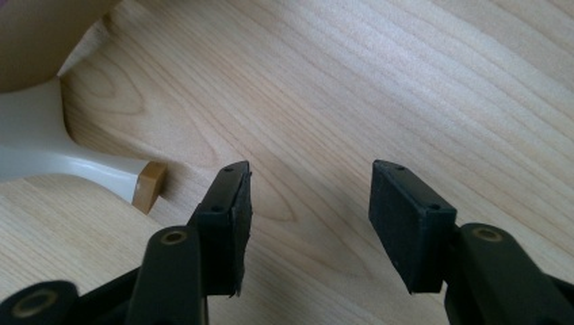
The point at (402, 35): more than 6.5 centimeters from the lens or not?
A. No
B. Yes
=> B
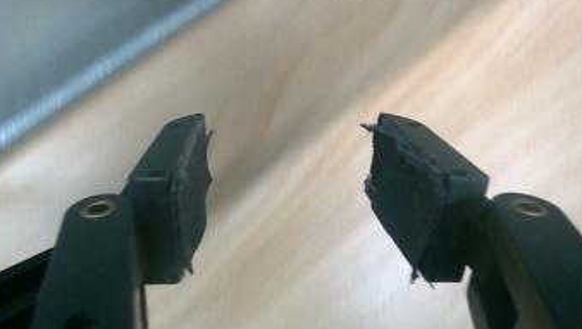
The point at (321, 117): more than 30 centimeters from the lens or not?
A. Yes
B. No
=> B
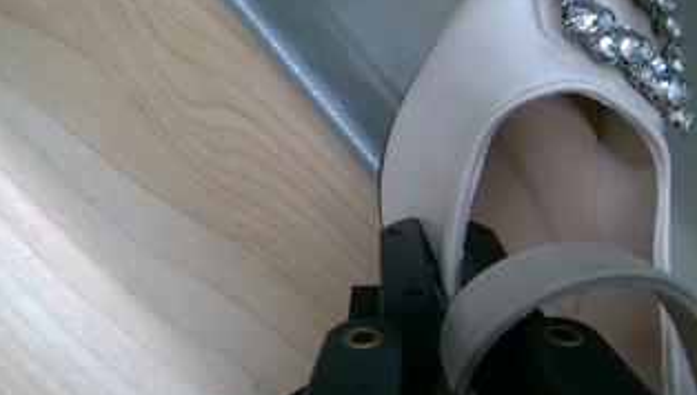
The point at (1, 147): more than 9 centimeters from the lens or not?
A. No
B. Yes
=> B
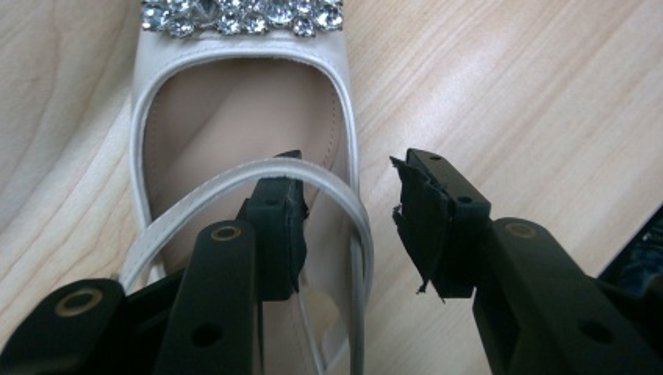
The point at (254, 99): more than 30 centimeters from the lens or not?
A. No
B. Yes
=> A
